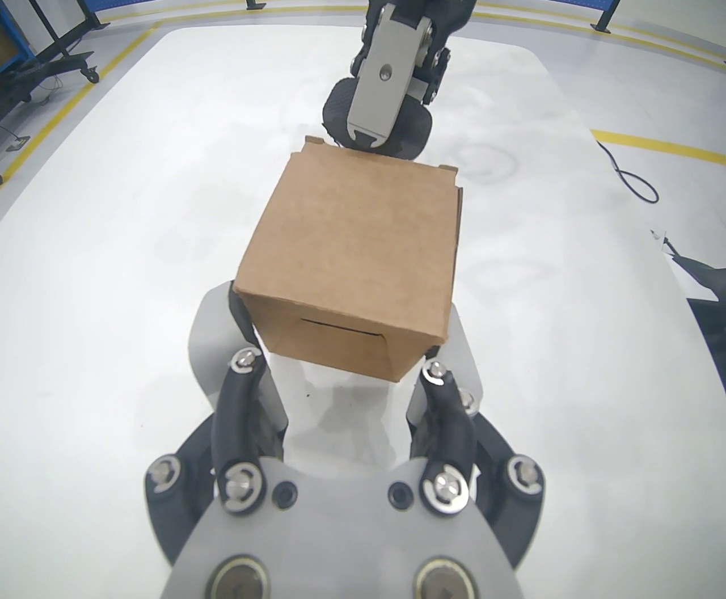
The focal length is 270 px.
* **sensor-to-pixel (354, 180) distance:** 118 mm
* **sensor-to-pixel (555, 524) distance:** 129 mm
* **sensor-to-pixel (621, 143) distance:** 1228 mm
* **sensor-to-pixel (630, 432) distance:** 149 mm
* **sensor-to-pixel (57, 169) distance:** 248 mm
* **sensor-to-pixel (613, 315) distance:** 186 mm
* **pixel (245, 469) camera distance:** 60 mm
